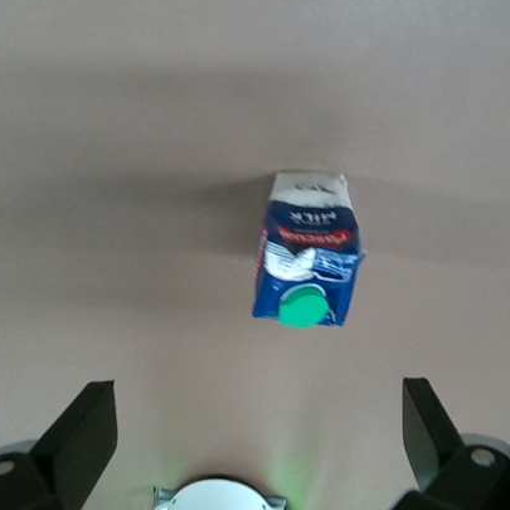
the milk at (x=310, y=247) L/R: right
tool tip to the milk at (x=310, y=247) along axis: 7 in
